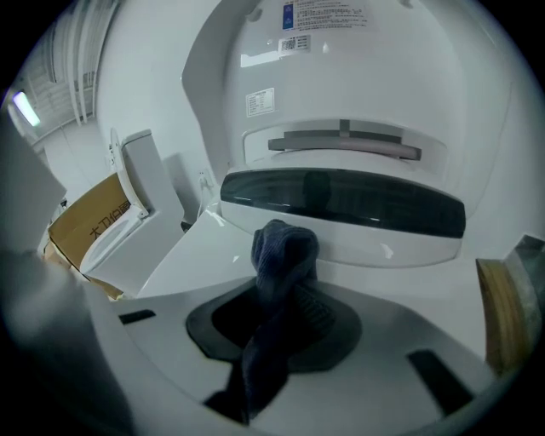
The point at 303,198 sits 4.7 inches from the camera.
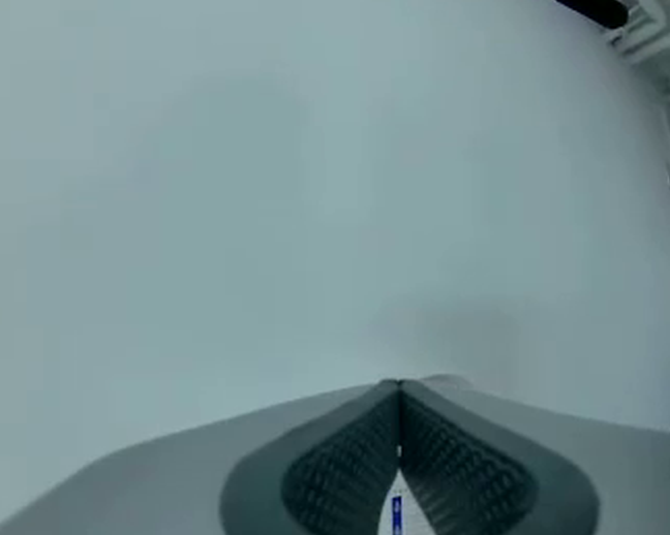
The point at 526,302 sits 24.2 inches from the camera.
